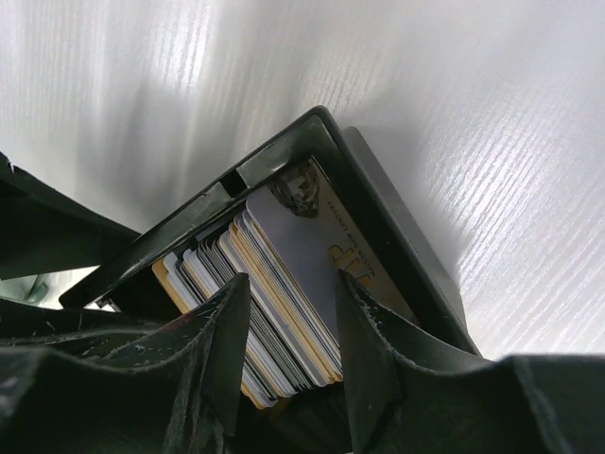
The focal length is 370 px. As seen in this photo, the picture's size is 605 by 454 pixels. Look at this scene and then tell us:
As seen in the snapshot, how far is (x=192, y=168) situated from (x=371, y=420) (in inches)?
6.53

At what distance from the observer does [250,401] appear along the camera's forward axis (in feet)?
0.640

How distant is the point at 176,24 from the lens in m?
0.178

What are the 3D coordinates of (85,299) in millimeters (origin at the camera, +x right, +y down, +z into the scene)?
(-93, 30, 158)

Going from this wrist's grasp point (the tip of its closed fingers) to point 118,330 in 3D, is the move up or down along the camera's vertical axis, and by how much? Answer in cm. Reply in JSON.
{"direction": "down", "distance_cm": 2.4}

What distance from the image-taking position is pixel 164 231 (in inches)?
5.33

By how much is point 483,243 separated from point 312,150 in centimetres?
10.9

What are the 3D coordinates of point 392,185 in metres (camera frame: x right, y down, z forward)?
(0.043, -0.021, 0.175)

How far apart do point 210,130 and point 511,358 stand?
184mm

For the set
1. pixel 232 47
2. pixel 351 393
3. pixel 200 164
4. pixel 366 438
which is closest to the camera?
pixel 366 438

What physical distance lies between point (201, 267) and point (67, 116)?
134mm

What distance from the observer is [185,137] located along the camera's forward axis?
0.652 ft

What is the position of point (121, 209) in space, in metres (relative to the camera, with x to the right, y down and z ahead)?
(-0.113, -0.013, 0.230)

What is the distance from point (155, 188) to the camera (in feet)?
0.709

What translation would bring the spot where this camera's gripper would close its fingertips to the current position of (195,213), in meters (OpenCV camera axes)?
(-0.033, -0.026, -0.021)

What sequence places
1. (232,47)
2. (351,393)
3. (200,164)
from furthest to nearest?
(200,164) → (232,47) → (351,393)

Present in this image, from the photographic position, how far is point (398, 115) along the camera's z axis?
0.538 ft

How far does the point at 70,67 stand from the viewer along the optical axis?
0.668 ft

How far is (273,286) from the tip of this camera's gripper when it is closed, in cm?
0.9

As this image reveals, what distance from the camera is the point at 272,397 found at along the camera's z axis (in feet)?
0.626

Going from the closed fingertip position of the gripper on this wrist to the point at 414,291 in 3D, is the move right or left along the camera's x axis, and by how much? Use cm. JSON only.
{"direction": "right", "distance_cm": 3.8}

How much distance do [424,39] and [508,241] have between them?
0.317 ft

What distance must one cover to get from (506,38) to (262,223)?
119 millimetres

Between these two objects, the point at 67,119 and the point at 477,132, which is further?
the point at 67,119

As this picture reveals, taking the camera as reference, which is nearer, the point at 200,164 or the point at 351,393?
the point at 351,393

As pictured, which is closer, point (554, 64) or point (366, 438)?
point (366, 438)

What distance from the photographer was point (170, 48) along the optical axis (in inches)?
7.20
